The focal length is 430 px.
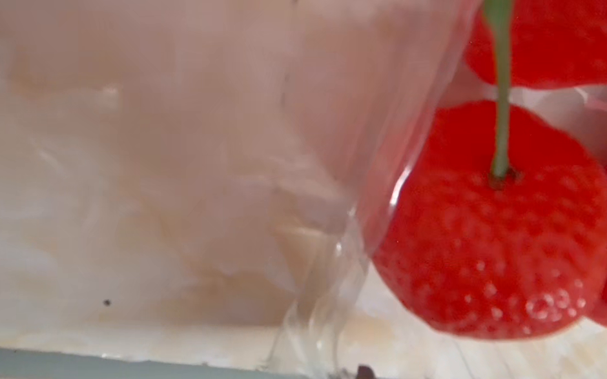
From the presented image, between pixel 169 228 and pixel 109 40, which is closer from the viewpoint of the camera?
pixel 109 40

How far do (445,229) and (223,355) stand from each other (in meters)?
0.07

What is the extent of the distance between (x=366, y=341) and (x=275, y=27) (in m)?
0.08

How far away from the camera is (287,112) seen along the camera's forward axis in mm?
84

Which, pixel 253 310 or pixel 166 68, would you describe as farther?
pixel 253 310

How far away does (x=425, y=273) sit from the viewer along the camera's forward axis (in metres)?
0.08

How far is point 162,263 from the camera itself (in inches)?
3.91

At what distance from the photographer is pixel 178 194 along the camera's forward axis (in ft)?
0.30

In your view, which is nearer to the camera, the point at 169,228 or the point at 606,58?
the point at 606,58

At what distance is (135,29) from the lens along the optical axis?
74 millimetres

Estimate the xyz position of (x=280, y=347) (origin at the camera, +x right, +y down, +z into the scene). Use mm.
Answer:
(-5, 37, 117)

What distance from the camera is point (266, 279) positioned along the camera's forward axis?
105 mm

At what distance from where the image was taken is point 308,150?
0.09 metres

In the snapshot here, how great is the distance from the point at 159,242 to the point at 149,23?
0.04 metres

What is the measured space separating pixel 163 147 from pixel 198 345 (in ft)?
0.17

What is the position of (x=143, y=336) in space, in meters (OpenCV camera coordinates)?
(-0.037, 0.032, 0.109)

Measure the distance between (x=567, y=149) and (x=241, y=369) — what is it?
9.3 centimetres

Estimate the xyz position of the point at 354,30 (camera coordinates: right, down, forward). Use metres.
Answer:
(0.009, -0.028, 0.077)

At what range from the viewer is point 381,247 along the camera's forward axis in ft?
0.29

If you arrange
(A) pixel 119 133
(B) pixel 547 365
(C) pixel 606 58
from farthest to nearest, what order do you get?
(B) pixel 547 365 > (A) pixel 119 133 > (C) pixel 606 58

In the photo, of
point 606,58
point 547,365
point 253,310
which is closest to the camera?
point 606,58

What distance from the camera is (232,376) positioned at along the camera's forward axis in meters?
0.12
